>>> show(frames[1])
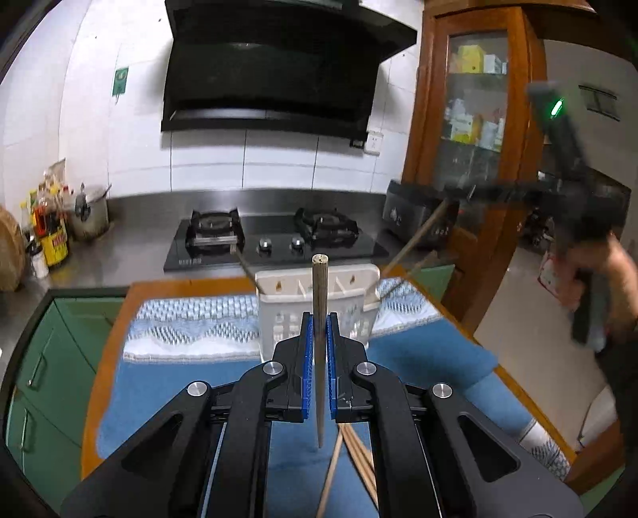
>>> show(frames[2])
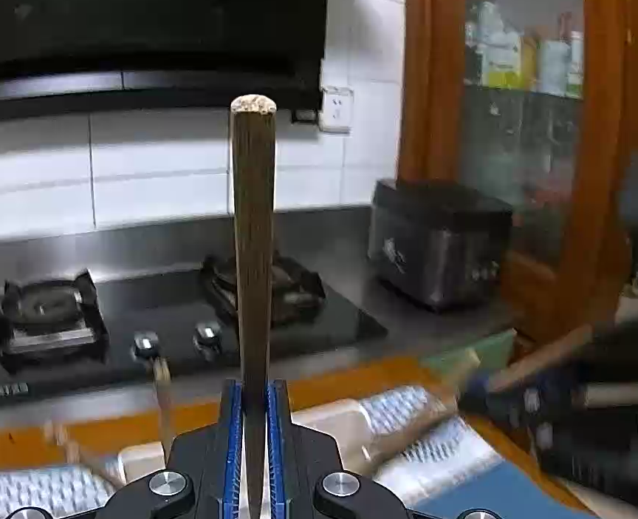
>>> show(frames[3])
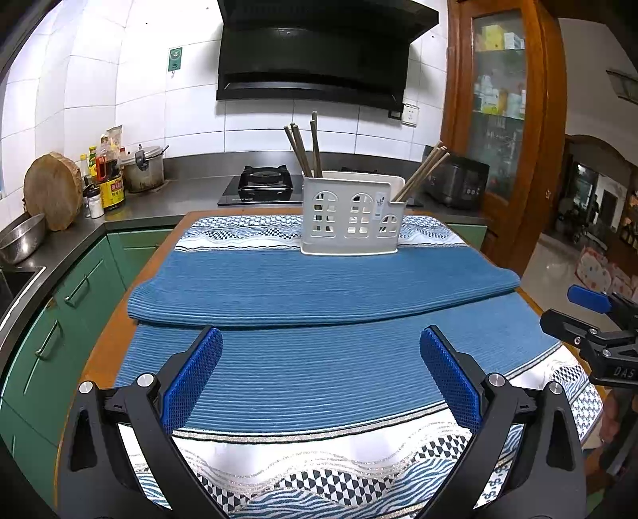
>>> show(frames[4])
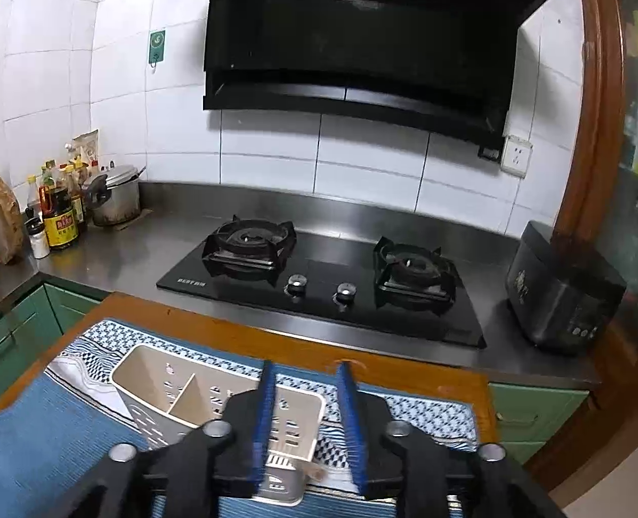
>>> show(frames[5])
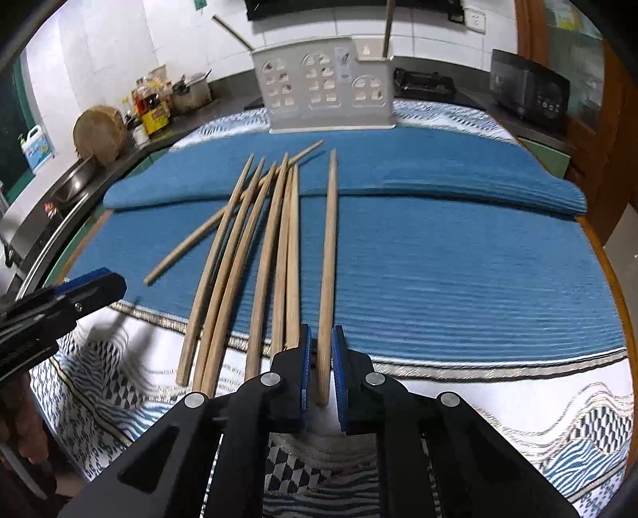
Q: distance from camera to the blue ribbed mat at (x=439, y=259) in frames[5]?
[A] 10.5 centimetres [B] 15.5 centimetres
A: B
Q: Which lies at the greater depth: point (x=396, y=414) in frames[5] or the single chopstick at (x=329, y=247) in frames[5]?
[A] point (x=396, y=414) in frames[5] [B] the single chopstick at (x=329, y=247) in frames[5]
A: B
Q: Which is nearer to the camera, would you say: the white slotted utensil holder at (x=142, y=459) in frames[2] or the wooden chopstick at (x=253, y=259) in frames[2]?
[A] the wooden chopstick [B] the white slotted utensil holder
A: A
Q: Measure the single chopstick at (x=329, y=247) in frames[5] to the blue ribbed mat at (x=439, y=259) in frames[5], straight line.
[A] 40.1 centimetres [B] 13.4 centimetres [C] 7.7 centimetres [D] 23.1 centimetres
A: C
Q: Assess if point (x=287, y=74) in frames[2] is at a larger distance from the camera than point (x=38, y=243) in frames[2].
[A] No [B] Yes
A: B
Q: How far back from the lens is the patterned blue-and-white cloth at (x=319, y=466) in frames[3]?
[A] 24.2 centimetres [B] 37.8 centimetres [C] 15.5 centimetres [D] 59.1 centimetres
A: C
